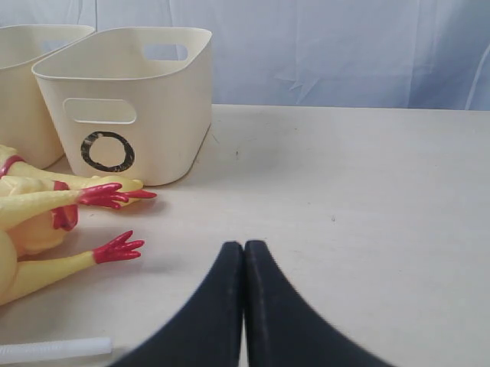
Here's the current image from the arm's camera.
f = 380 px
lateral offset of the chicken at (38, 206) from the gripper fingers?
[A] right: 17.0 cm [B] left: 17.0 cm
[B] left: 17.0 cm
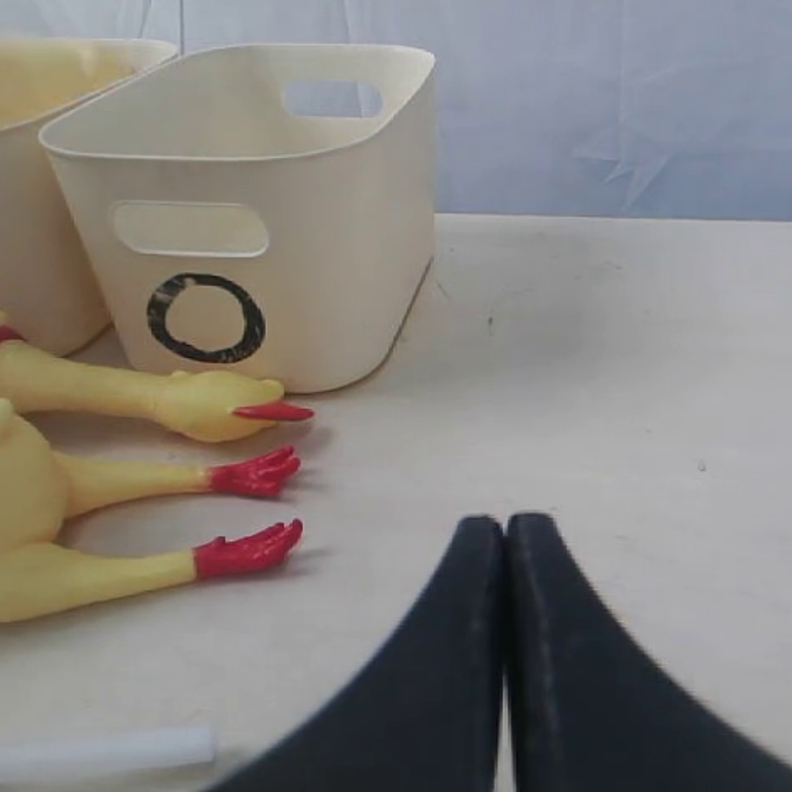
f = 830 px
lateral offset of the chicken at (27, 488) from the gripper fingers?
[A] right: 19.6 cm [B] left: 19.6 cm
[B] left: 19.6 cm
